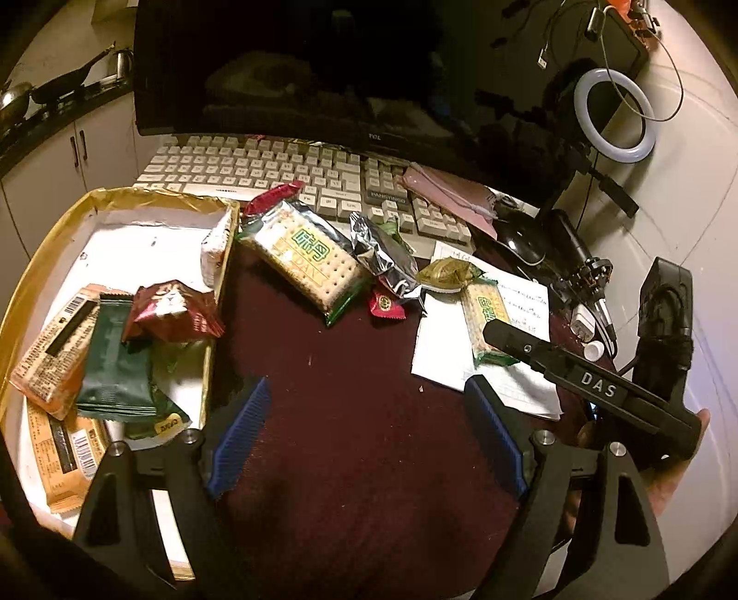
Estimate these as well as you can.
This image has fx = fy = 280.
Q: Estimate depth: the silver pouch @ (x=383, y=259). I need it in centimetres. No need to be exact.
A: 22 centimetres
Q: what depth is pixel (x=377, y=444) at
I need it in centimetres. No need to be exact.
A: 17 centimetres
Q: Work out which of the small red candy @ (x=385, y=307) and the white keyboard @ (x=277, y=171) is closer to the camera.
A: the small red candy
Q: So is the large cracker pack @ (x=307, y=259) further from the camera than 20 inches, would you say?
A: nope
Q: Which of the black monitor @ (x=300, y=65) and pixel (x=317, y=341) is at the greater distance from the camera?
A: the black monitor @ (x=300, y=65)
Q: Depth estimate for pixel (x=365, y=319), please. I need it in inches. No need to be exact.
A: 9 inches
